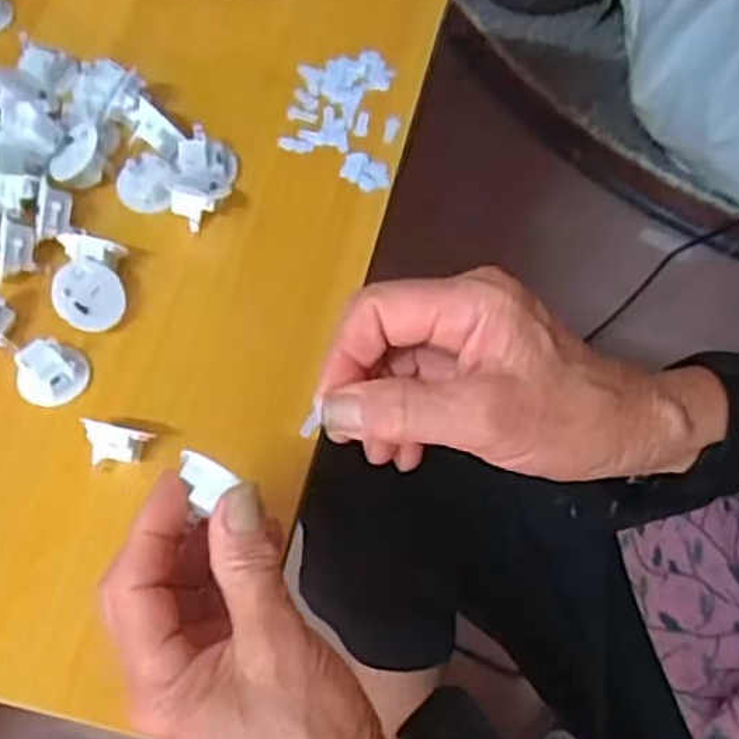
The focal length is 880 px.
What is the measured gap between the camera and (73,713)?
34.9 centimetres

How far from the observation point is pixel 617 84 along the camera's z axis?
1.175m

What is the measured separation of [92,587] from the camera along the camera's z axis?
379 millimetres

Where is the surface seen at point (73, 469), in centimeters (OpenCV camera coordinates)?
(-13.7, 4.9, 40.7)

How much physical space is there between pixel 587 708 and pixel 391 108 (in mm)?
363

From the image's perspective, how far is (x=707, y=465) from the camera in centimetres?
35.2

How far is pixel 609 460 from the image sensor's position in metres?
0.326

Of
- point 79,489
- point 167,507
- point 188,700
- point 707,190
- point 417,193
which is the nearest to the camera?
point 188,700

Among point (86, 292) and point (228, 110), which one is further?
point (228, 110)

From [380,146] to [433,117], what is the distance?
68.5 cm

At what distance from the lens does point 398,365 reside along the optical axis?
14.19 inches

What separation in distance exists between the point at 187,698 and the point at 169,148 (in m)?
0.309

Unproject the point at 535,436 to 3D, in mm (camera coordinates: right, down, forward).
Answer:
(59, 25, 310)

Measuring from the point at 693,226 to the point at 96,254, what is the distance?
2.939ft

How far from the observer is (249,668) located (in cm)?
28.6

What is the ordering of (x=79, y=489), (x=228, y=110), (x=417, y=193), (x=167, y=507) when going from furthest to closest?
1. (x=417, y=193)
2. (x=228, y=110)
3. (x=79, y=489)
4. (x=167, y=507)

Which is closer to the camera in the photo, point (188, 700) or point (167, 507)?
point (188, 700)

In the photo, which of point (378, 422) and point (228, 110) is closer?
point (378, 422)

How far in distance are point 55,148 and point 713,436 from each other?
0.353 m

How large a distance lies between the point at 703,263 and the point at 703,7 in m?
0.276

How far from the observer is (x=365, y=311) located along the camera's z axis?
1.079ft

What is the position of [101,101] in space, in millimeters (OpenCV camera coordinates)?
(-141, -135, 505)

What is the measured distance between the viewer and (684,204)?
1137 mm
